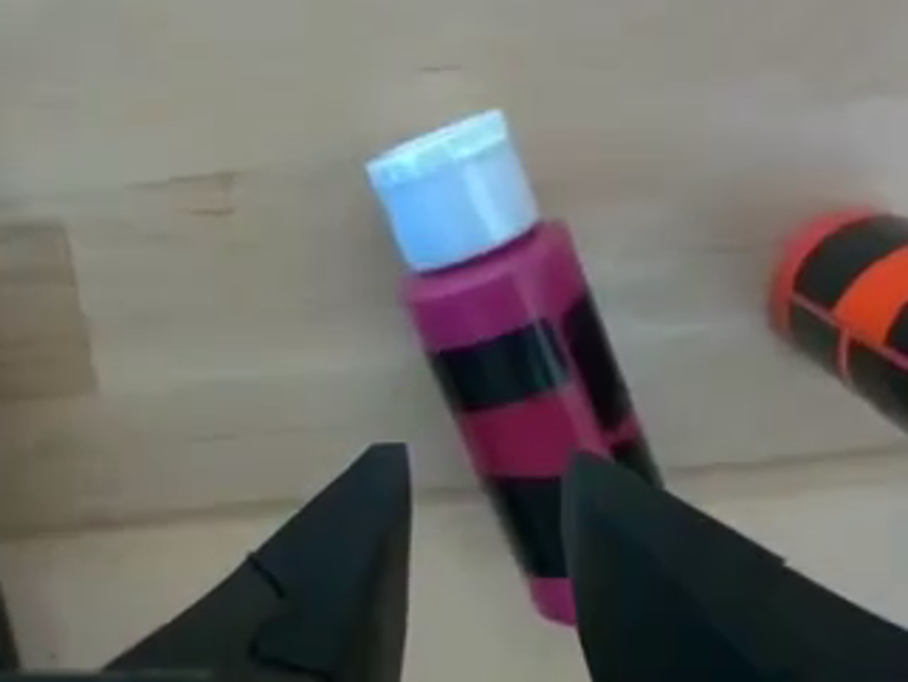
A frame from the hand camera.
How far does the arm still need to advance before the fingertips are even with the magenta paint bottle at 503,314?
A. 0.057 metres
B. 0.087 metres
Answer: A
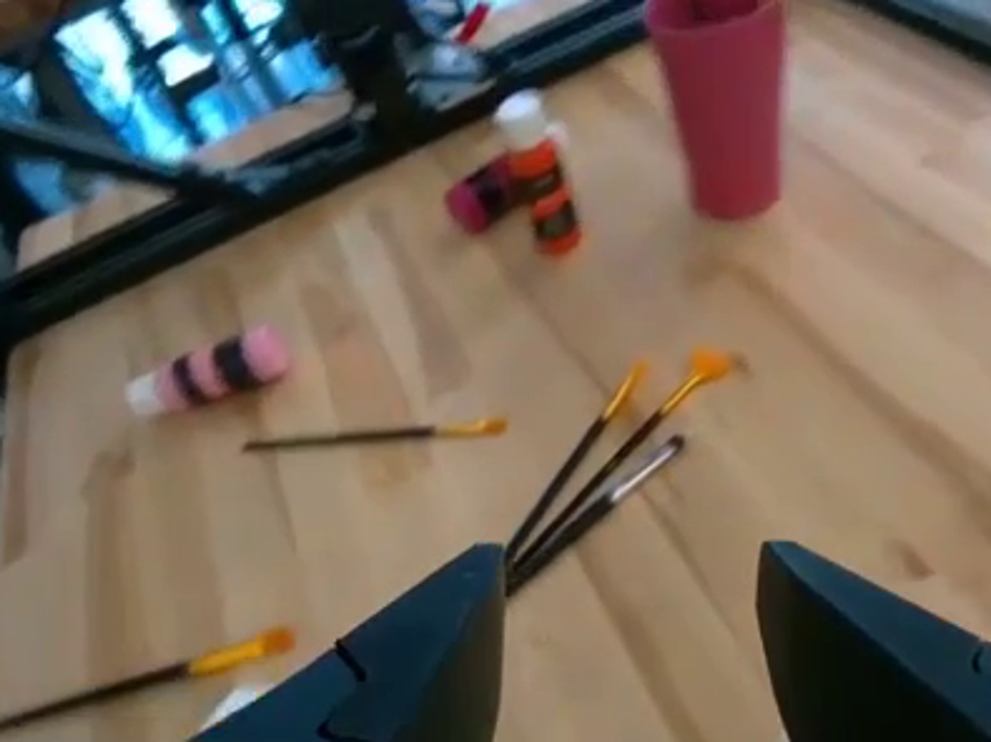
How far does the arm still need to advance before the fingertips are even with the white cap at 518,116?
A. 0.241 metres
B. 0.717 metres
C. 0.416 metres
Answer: C
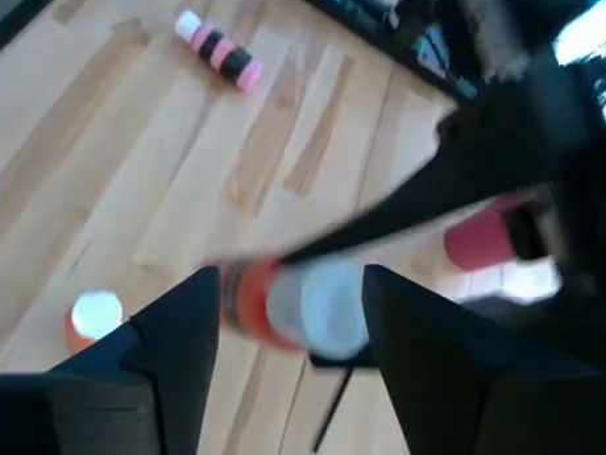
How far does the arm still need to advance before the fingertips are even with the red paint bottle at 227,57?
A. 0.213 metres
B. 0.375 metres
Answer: B
